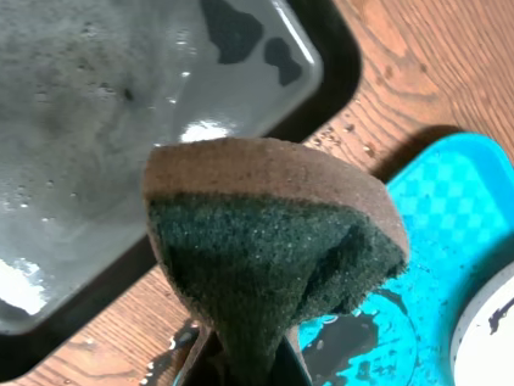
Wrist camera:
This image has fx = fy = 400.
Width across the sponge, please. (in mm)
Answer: Maybe 43 millimeters.
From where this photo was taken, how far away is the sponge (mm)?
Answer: Roughly 69 millimeters.
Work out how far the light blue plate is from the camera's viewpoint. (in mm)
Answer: I'd say 304 millimeters.
